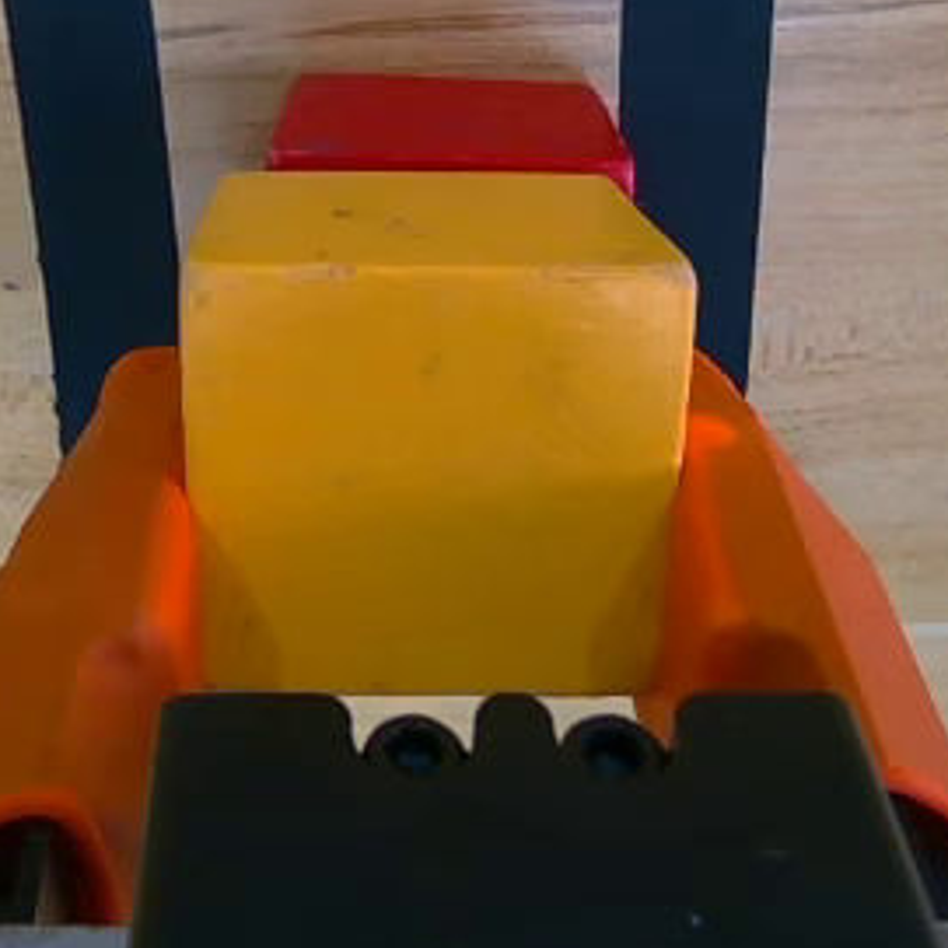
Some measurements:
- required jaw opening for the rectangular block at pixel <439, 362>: 1.6 in
